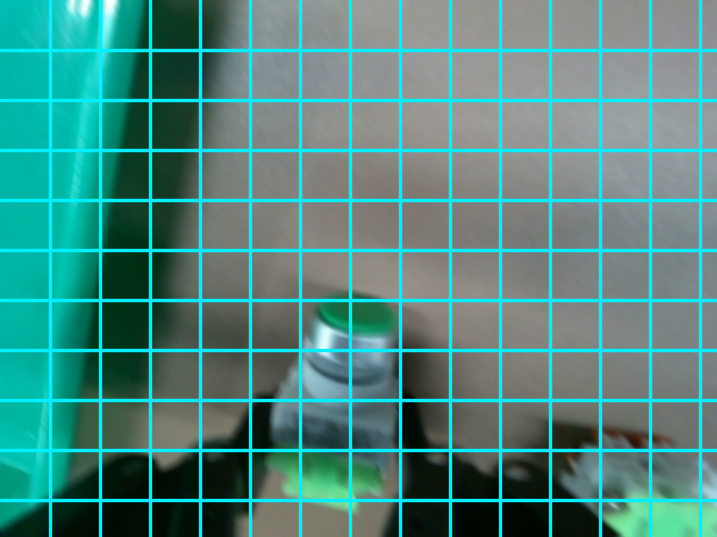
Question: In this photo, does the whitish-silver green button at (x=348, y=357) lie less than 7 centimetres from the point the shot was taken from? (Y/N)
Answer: N

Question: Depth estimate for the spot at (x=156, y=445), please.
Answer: around 17.6 centimetres

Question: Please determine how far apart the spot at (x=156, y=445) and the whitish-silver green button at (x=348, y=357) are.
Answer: around 10.7 centimetres

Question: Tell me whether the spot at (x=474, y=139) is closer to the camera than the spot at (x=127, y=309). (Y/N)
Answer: Y

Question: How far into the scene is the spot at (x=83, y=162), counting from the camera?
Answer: around 11.3 centimetres

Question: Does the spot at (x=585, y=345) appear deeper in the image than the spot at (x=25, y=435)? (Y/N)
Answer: N

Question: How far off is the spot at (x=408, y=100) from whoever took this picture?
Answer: around 12.2 centimetres

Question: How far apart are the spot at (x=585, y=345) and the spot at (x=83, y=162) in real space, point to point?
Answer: around 15.5 centimetres

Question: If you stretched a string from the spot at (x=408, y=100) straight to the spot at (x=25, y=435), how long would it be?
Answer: around 20.6 centimetres

